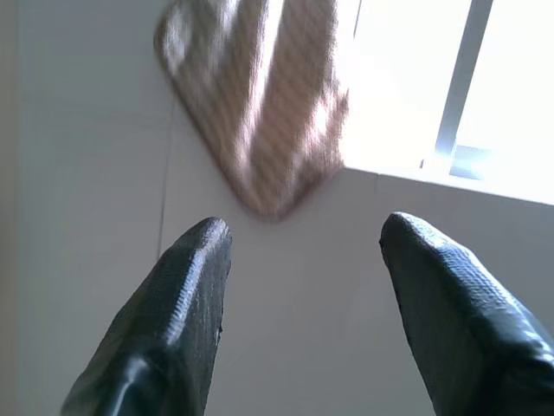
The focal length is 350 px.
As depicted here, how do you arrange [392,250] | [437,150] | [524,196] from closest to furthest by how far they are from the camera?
[392,250]
[524,196]
[437,150]

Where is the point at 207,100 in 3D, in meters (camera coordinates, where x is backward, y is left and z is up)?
(-0.304, 0.059, 0.090)

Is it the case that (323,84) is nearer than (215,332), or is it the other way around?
(215,332)

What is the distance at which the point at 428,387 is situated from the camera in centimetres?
7.5

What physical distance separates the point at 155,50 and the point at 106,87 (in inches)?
2.79

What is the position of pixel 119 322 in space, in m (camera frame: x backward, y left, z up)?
(-0.060, 0.027, -0.020)

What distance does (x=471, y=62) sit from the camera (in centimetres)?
32.0

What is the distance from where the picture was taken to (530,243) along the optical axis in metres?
0.27

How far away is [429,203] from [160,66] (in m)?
0.27

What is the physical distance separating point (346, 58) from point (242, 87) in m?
0.09

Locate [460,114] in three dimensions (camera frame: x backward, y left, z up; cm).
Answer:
(-32.6, -17.3, 8.4)

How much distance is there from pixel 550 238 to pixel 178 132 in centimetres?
32.7

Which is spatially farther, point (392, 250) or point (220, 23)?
point (220, 23)

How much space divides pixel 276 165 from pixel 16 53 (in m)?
0.32

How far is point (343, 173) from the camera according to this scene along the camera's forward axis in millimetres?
301

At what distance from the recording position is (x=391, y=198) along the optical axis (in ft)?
0.97

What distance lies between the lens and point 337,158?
0.947 feet

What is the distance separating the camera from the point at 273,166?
0.976ft

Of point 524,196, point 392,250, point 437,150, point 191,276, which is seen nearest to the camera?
point 191,276

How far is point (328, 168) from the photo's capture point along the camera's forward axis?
0.29 meters

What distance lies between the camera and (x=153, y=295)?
0.206ft

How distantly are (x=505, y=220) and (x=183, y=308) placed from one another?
0.955 ft
